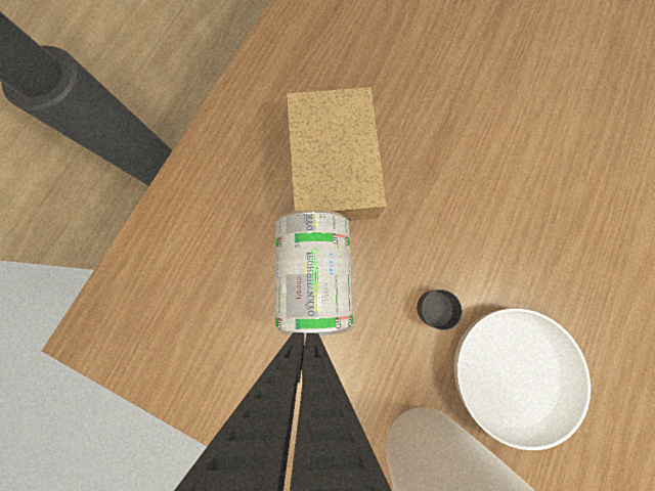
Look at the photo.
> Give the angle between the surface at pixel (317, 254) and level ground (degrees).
9°.
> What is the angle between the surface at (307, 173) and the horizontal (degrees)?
0°.
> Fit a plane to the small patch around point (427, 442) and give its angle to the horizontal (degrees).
87°.
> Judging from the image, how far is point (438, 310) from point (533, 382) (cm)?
11.7 centimeters.
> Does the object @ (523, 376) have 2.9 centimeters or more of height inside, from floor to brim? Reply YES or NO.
NO.
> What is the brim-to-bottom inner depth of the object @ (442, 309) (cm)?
1.8 centimeters.
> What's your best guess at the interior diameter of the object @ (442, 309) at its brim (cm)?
3.9 centimeters.
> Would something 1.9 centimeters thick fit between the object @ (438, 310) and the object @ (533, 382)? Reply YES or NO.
NO.
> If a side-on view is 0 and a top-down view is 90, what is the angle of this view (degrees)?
80°.
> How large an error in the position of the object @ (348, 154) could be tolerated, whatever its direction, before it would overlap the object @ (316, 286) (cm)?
0.4 centimeters.
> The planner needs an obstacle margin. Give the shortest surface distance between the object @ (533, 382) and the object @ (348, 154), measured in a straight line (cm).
14.8 centimeters.
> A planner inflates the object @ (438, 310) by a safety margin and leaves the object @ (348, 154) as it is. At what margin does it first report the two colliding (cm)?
9.8 centimeters.
